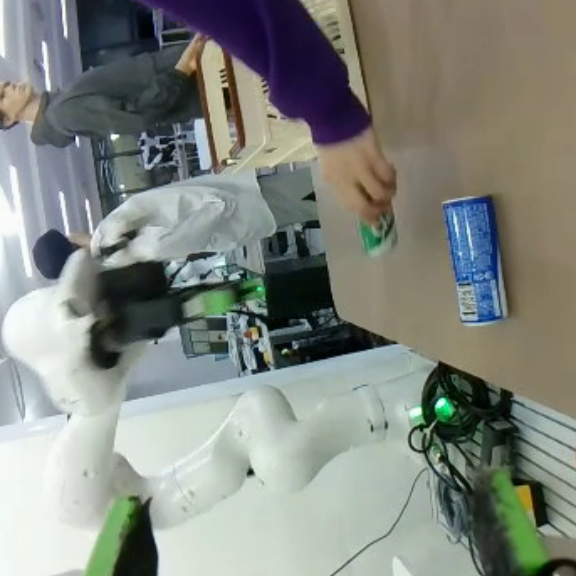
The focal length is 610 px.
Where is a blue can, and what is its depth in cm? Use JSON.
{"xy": [467, 215], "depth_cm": 61.0}
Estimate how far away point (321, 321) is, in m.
2.960
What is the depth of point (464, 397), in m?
1.024
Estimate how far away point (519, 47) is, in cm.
50.4
